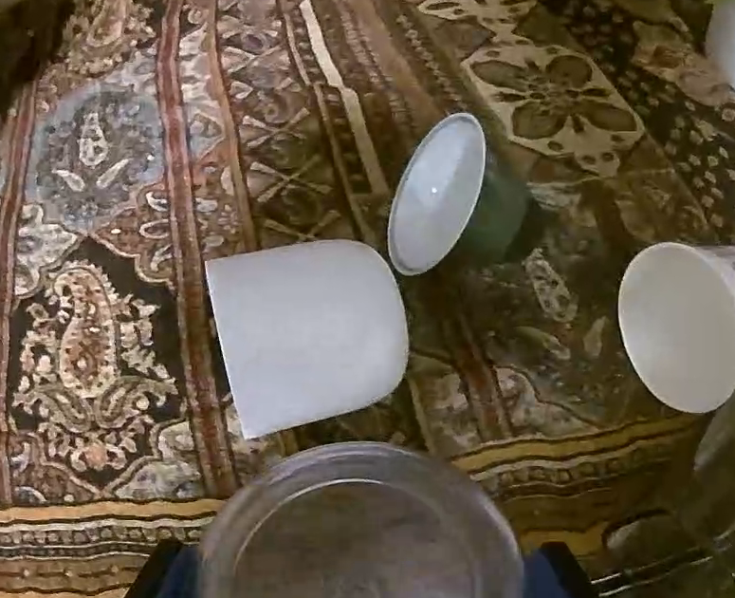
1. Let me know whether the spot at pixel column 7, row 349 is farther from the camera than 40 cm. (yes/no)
No.
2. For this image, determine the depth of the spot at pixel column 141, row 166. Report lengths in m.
Roughly 0.303 m.
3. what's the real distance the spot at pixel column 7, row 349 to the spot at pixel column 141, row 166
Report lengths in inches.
approx 4.8 in
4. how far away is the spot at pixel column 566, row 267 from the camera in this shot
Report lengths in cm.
Somewhere near 27.8 cm.
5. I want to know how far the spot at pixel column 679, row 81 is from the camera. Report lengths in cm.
Around 37.0 cm.
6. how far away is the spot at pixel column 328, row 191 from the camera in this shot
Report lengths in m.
Somewhere near 0.295 m.
